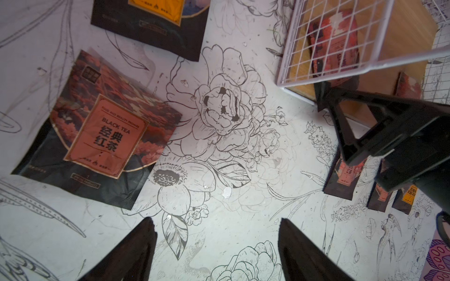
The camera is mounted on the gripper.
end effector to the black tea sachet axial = 4.1 cm
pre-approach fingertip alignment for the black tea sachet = left: 8.8 cm; up: 3.7 cm
